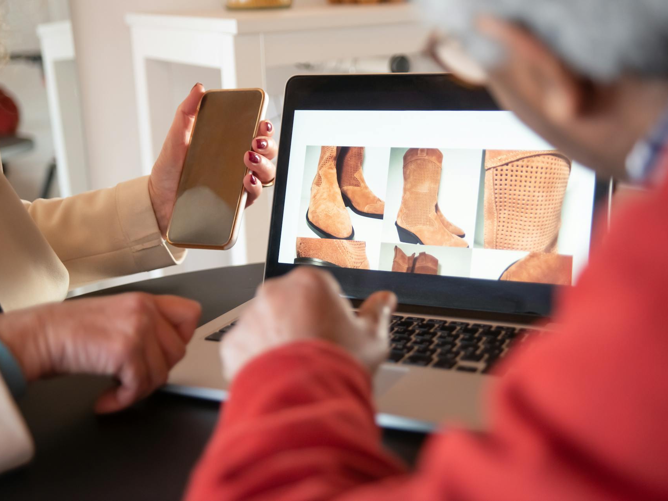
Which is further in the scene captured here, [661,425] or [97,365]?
[97,365]

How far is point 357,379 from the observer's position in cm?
36

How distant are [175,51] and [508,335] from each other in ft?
3.86

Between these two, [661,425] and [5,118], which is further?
[5,118]

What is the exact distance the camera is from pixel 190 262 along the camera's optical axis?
1782mm

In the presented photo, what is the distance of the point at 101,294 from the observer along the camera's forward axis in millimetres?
871

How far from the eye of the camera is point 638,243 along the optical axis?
0.76ft

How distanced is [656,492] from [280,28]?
131 centimetres

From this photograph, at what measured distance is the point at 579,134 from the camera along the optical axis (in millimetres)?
301

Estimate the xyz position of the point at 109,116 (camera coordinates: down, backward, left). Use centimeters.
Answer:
(-35, -176, 58)

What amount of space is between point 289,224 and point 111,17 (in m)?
1.19

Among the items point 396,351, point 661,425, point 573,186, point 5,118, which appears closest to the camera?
point 661,425

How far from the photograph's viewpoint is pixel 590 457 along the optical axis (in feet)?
0.78

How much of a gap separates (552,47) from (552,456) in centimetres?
16

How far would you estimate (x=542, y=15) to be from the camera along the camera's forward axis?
0.26 meters

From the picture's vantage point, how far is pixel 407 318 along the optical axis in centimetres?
66

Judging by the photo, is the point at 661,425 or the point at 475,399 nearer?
the point at 661,425

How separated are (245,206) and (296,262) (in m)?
0.14

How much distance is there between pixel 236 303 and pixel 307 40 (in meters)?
0.84

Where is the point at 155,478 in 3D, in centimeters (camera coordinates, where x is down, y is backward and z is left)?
(15, -44, 12)

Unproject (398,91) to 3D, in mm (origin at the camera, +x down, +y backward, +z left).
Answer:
(-175, -743, -71)

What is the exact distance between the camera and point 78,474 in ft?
1.49

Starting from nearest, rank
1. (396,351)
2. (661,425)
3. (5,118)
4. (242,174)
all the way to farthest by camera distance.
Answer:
(661,425)
(396,351)
(242,174)
(5,118)
